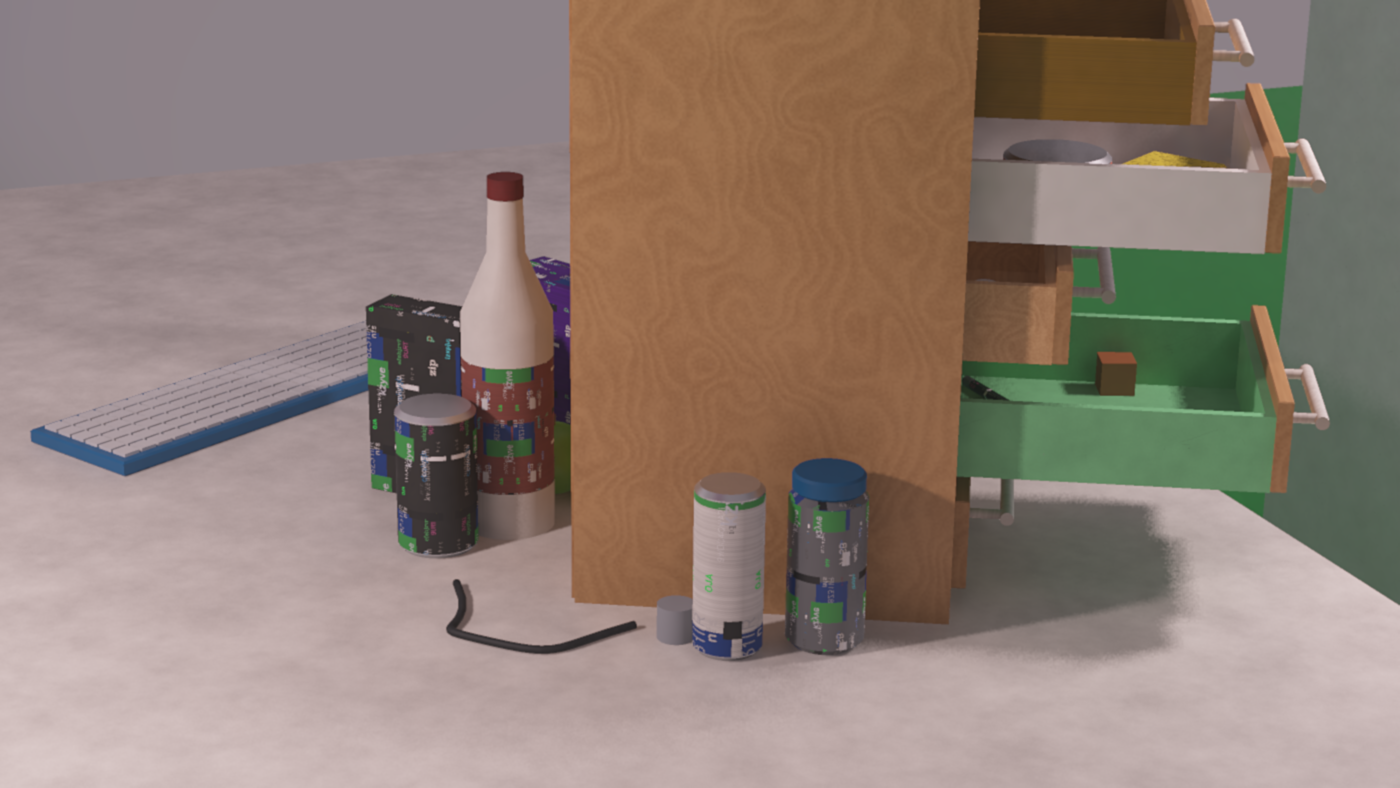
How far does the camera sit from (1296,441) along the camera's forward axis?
14.120 ft

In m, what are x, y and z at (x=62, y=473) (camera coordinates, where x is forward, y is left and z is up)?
(2.292, 0.560, -0.070)

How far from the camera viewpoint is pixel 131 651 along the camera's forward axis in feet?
6.411

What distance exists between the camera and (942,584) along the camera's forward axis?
2.007 meters

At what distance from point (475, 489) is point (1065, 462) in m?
0.482

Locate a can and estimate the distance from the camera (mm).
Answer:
(436, 475), 2097 mm

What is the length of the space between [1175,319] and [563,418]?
21.27 inches

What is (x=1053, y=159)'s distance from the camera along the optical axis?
2.022 meters

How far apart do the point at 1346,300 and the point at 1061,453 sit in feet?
7.458

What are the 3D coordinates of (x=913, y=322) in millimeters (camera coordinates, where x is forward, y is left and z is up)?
(1939, -159, 53)

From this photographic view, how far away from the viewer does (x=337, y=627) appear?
1.999 metres

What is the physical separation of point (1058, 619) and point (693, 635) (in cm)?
29.2

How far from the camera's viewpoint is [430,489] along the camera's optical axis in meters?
2.101

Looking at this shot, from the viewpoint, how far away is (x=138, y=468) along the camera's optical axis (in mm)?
2294

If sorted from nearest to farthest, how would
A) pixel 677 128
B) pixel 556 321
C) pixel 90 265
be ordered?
pixel 677 128 < pixel 556 321 < pixel 90 265

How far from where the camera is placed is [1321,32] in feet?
13.478

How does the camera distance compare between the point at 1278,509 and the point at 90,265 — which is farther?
the point at 1278,509

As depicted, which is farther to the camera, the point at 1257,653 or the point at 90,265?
the point at 90,265
